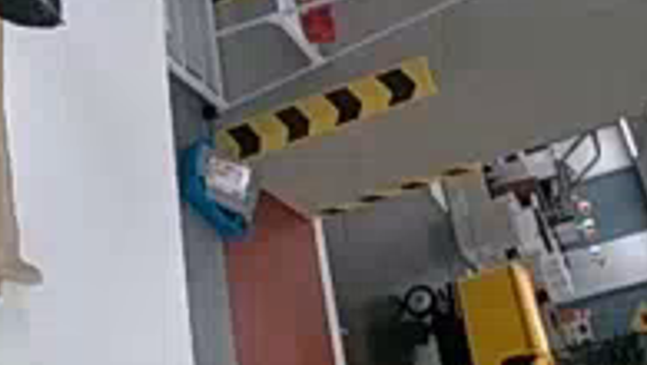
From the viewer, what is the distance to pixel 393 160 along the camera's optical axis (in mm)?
2805

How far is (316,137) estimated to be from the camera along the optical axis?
8.329 ft

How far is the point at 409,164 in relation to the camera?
2.845 meters

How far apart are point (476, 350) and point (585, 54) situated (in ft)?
6.975

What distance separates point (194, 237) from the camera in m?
2.229

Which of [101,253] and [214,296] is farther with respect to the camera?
[214,296]

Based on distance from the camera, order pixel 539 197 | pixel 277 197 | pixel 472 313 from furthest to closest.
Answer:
pixel 539 197, pixel 472 313, pixel 277 197

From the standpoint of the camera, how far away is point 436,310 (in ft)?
13.825

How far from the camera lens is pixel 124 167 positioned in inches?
21.24

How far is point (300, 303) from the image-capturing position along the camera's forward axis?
112.79 inches

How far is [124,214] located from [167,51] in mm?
1842

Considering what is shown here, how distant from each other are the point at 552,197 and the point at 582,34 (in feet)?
30.485

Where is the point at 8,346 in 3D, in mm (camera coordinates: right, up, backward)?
(-168, -88, -386)

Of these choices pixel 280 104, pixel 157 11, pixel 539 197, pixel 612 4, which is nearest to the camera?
pixel 157 11

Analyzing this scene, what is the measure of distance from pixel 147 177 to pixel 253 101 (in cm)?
198.1

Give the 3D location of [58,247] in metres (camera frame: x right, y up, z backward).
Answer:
(-0.163, -0.040, -0.447)

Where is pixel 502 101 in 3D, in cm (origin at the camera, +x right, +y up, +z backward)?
(62.6, 28.3, -250.3)

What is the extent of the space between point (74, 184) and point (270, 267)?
2236mm

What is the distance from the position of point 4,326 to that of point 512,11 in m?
2.084

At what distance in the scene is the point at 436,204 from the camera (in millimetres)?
6402

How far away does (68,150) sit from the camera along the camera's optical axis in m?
0.487

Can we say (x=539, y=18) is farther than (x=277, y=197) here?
No

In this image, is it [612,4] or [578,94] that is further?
[578,94]
